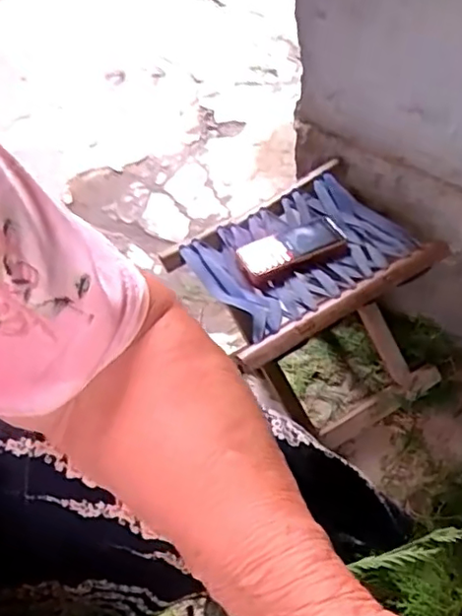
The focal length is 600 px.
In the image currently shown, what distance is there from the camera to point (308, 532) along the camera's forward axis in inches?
8.98

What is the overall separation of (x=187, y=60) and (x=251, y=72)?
0.599 feet

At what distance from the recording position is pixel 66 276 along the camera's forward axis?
0.27 m

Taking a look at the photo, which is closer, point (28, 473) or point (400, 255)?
point (28, 473)

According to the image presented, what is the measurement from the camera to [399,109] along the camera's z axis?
28.68 inches

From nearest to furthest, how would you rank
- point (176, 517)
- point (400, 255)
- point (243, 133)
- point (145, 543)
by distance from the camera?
point (176, 517)
point (145, 543)
point (400, 255)
point (243, 133)

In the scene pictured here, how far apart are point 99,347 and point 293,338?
35.9cm

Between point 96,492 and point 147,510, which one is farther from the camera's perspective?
point 96,492

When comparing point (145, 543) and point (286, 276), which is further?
point (286, 276)

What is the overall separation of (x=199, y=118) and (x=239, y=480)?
1213 mm

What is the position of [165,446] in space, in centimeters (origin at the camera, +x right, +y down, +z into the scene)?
(-2.8, 6.1, 26.2)

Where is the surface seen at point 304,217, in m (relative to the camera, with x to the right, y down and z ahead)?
(0.092, -0.109, 0.748)

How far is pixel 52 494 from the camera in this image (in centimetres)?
33.9

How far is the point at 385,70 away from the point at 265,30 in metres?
0.94

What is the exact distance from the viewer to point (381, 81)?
0.73 m

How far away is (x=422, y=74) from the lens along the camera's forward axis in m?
0.68

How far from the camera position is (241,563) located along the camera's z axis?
0.752ft

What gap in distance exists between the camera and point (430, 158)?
72.2 centimetres

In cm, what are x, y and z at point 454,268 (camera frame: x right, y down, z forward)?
(29.4, -5.2, 76.9)

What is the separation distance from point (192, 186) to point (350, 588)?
41.80 inches

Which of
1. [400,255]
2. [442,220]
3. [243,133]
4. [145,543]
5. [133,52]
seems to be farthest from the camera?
[133,52]

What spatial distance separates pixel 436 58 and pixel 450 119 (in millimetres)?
66

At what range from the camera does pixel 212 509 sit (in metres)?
0.24
